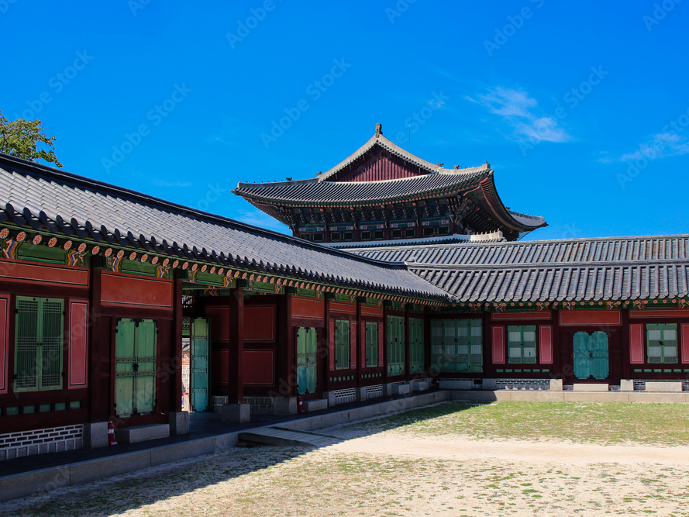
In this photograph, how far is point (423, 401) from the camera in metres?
21.7

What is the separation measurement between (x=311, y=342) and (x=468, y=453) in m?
6.41

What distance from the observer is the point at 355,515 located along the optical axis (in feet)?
26.8

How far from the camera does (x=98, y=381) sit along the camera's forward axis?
37.2 ft

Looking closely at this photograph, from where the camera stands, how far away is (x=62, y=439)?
10.8 meters

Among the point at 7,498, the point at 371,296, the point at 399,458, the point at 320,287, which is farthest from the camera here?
the point at 371,296

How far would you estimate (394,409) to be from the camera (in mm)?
19396

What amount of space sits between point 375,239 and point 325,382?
18.9 meters

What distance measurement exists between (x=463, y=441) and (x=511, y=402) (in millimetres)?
8636

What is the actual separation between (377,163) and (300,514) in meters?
31.4

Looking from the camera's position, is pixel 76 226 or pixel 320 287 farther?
pixel 320 287

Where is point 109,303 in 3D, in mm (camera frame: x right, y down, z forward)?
(-3791, 726, 11648)

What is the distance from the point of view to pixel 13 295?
397 inches

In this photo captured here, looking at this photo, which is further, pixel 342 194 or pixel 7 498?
pixel 342 194

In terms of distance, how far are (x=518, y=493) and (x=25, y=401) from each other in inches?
272

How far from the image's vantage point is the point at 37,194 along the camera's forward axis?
10544mm

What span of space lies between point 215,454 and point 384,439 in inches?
140

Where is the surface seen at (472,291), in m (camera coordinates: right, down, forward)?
(4.33, 1.13, 24.34)

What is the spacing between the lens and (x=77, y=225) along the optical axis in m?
9.55

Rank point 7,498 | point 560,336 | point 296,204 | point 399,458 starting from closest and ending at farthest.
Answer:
point 7,498 → point 399,458 → point 560,336 → point 296,204

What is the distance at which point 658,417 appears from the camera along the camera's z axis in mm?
17314

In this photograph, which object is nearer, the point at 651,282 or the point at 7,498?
the point at 7,498

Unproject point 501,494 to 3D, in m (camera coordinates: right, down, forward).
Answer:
(1.98, 2.98, 9.07)
